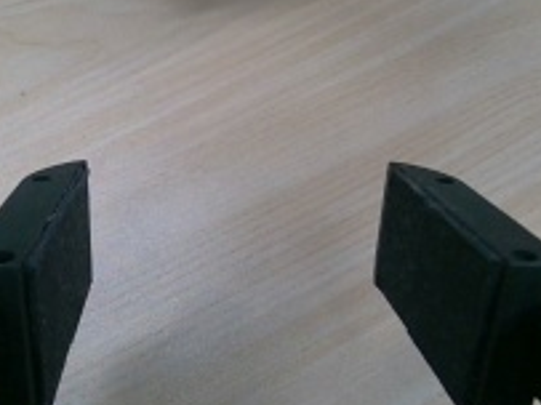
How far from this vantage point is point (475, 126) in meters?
0.175

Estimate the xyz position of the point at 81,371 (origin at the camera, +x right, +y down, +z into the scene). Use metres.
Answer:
(-0.041, 0.037, 0.121)

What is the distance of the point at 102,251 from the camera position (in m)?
0.136

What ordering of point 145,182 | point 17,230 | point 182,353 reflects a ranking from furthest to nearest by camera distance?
1. point 145,182
2. point 182,353
3. point 17,230

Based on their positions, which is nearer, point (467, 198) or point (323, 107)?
point (467, 198)

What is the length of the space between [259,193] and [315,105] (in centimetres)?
3.5

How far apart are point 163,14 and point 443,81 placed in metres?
0.089

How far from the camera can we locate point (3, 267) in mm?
68

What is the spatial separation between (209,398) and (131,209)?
50 millimetres

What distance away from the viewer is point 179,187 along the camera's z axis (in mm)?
149

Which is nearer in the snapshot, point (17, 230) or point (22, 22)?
point (17, 230)

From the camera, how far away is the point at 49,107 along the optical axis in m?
0.156

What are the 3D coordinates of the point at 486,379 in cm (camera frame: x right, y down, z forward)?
(2.9, 2.5, 8.4)

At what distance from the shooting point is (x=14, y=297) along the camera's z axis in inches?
2.71

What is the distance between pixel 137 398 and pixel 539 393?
7.6 centimetres

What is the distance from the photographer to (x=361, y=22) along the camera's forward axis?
19.1 cm

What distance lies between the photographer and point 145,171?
150 mm

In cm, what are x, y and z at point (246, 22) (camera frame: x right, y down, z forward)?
(-0.8, -5.7, 18.4)

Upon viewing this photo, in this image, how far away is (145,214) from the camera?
0.470ft

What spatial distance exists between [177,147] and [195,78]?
0.085 feet

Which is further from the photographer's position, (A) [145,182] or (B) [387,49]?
(B) [387,49]

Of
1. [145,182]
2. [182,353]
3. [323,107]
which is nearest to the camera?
[182,353]

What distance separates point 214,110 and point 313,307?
0.206 feet
